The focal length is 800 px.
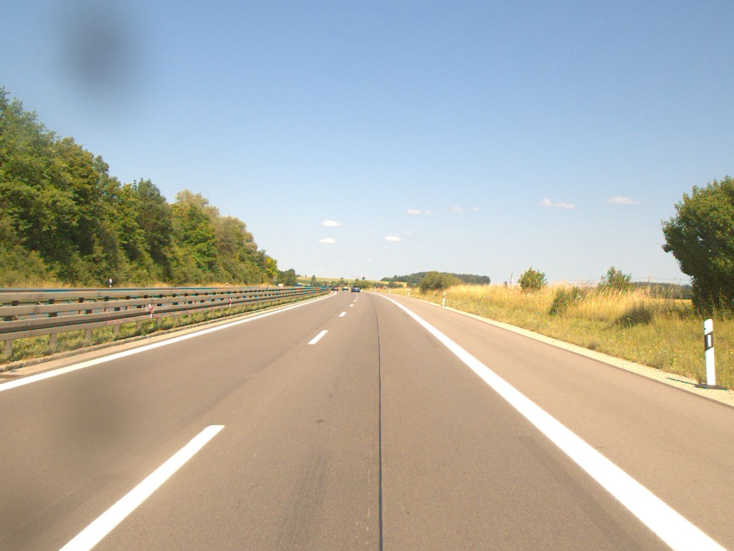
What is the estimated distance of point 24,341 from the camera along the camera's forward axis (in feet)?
54.0

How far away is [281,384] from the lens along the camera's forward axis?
480 inches

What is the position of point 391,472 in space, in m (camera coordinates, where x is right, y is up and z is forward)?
(0.20, -1.53, 6.52)

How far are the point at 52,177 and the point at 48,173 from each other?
78 centimetres

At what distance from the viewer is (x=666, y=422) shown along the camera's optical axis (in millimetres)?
9022

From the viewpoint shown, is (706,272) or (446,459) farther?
(706,272)

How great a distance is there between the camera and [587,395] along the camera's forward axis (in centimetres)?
1128

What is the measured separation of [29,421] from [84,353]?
8.60 meters

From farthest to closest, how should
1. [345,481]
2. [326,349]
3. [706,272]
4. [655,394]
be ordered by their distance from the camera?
[706,272]
[326,349]
[655,394]
[345,481]

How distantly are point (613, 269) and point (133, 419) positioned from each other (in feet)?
96.3

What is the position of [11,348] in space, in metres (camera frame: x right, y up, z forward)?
(-6.38, -1.25, 14.62)

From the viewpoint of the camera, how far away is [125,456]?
23.0 feet

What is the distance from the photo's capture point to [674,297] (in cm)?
2692

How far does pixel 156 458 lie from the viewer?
7061 millimetres

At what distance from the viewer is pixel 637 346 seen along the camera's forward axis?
2125 cm

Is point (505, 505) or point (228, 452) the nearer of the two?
point (505, 505)

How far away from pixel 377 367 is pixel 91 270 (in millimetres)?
62562

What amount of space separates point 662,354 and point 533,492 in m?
12.0

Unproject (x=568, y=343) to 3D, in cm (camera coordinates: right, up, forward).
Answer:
(546, -177, 2158)

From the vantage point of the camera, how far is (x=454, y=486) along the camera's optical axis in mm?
6043

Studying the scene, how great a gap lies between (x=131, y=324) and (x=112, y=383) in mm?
11306

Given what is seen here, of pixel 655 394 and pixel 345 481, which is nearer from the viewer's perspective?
pixel 345 481

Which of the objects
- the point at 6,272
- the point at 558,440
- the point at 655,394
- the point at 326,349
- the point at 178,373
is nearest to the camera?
the point at 558,440
